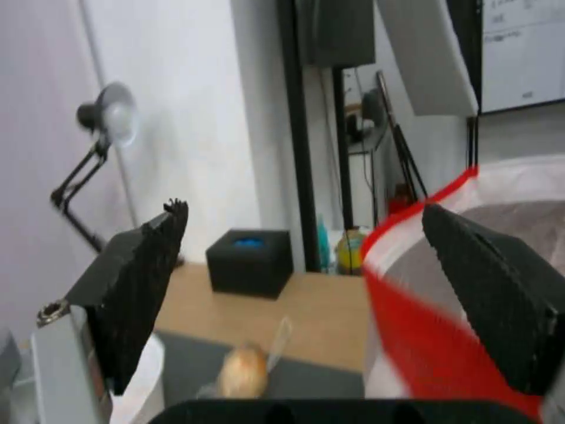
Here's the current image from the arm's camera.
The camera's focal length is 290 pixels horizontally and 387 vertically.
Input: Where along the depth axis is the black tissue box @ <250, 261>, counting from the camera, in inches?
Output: 27.6 in
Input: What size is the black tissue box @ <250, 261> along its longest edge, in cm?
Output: 22.8 cm
